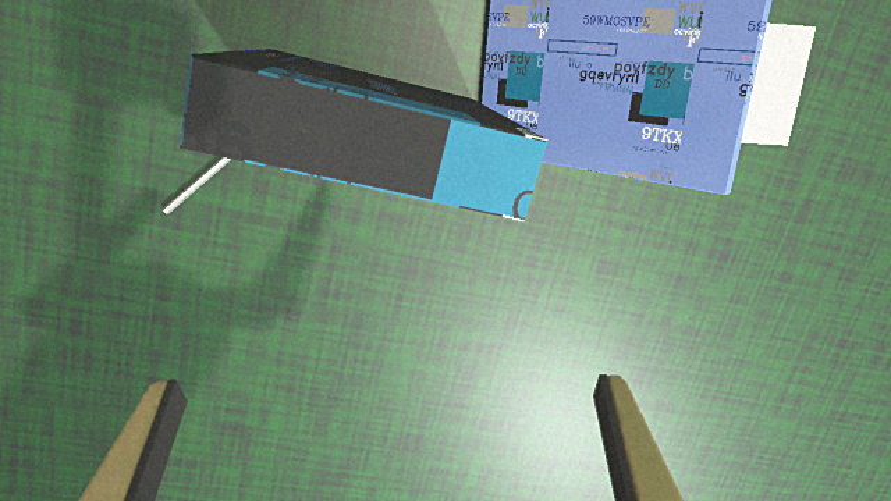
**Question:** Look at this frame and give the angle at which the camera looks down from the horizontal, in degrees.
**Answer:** 70

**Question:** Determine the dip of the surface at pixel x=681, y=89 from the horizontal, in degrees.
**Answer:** 43

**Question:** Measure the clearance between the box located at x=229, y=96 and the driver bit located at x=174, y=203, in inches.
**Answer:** 1.0

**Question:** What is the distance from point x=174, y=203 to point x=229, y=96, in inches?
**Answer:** 6.5

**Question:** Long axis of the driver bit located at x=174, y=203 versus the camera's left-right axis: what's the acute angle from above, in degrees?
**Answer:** 39

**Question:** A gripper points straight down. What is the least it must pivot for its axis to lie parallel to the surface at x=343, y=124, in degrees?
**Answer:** 90

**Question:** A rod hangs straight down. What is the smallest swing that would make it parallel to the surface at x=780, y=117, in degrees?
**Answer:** 90

